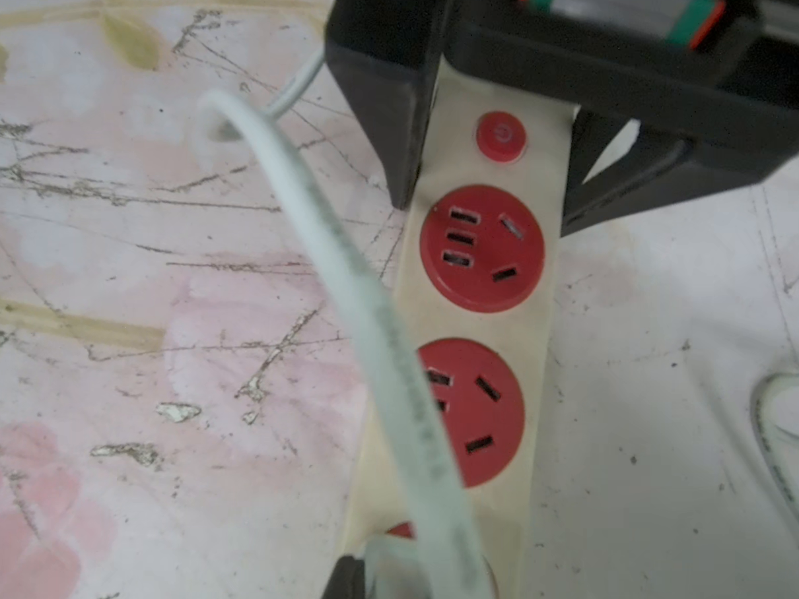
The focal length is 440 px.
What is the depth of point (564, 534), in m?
0.14
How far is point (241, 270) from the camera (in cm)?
15.3
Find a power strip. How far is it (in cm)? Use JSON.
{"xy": [465, 161], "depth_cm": 13.3}
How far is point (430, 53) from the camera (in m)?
0.09
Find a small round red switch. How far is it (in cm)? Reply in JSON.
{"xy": [500, 130], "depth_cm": 13.5}
